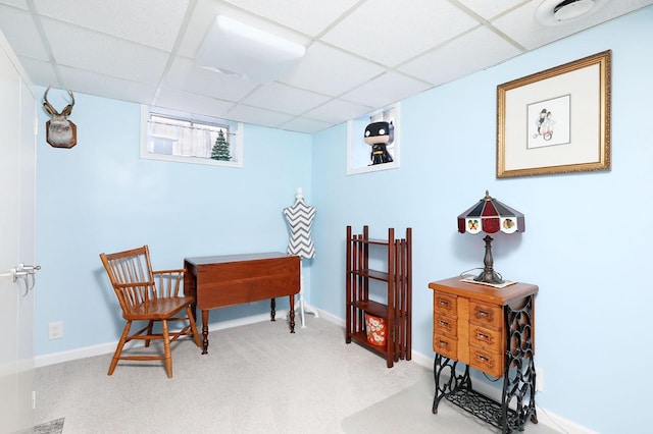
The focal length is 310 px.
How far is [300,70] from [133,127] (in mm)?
1649

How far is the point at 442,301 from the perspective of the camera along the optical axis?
1.83m

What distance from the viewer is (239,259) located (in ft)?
9.44

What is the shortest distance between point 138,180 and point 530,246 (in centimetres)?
306

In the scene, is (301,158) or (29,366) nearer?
(29,366)

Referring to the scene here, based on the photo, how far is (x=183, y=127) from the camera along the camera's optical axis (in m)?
3.12

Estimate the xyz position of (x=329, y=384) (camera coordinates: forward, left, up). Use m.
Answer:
(2.13, -0.02, -1.15)

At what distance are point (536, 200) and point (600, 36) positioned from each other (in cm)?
87

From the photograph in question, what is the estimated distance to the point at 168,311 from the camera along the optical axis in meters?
2.29

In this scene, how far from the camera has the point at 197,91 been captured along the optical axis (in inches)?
96.3

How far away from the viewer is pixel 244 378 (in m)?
2.21

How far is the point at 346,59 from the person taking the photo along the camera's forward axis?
1.95 m

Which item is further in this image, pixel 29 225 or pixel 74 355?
pixel 74 355

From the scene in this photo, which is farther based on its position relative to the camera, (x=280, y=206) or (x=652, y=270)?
(x=280, y=206)

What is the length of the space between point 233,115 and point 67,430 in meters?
2.59

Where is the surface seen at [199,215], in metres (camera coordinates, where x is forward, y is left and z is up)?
(3.08, 1.25, 0.02)

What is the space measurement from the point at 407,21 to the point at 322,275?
264 cm

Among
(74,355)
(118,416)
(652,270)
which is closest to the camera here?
(652,270)

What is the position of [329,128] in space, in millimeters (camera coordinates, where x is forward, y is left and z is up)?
(3508, -29, 992)

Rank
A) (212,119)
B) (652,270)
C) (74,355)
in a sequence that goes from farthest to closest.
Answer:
(212,119)
(74,355)
(652,270)

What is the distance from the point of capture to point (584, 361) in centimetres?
164

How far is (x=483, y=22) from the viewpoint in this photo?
5.16 feet

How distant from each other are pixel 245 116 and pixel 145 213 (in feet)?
4.26
